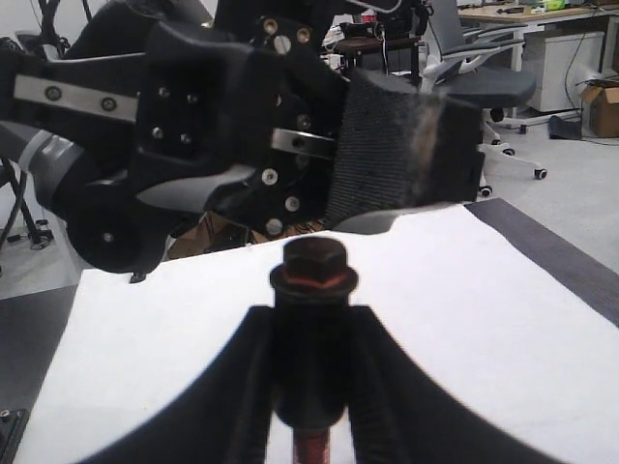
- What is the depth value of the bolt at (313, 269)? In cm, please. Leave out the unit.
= 10.5
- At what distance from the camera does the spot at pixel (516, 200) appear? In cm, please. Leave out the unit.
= 234.1
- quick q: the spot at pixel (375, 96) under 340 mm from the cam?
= yes
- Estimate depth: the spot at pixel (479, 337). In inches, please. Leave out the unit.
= 19.7
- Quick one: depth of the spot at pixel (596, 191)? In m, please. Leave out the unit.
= 2.330
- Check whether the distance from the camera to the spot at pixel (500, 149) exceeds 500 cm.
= no
